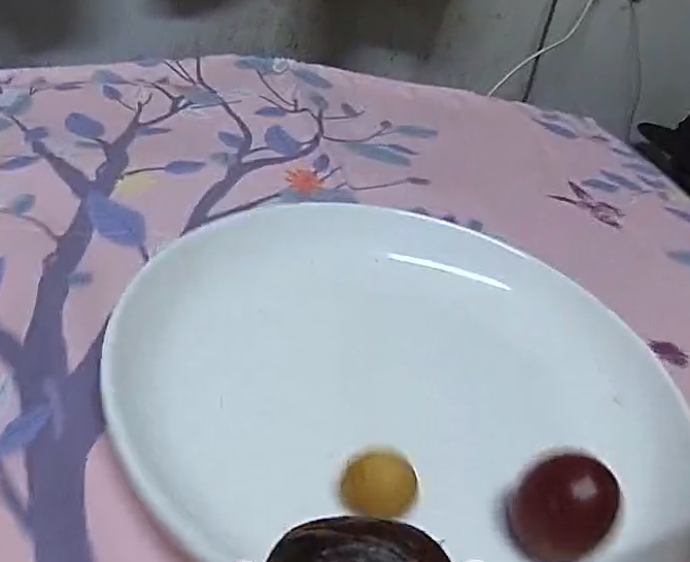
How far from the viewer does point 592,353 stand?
0.313 m

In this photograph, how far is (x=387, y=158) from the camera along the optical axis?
1.606 ft

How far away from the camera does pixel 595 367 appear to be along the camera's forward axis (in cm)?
30.8

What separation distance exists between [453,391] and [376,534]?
184mm

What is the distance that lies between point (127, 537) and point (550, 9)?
3.919 ft

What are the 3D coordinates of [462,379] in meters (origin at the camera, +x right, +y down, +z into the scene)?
(0.055, 0.045, 0.288)

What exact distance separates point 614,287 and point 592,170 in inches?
8.82

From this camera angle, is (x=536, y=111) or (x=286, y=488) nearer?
(x=286, y=488)

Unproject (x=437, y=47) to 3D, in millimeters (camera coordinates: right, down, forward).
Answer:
(162, -432, 1098)

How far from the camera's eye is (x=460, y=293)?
337 millimetres

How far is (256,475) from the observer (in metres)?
0.217

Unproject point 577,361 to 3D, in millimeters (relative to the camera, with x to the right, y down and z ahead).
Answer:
(121, 38, 313)

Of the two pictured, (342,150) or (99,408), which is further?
(342,150)

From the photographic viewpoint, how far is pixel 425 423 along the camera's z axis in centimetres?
25.9

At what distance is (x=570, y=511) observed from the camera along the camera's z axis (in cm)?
19.4

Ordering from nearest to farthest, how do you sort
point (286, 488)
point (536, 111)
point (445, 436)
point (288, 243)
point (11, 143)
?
1. point (286, 488)
2. point (445, 436)
3. point (288, 243)
4. point (11, 143)
5. point (536, 111)

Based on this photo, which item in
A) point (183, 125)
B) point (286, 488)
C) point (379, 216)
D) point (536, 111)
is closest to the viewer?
point (286, 488)

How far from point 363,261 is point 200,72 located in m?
0.305

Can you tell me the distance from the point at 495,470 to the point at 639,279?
0.250 m

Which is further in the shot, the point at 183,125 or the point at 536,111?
the point at 536,111

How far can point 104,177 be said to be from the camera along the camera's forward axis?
36.9 centimetres

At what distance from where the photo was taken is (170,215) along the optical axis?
1.156 ft

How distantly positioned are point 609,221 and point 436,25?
27.53 inches
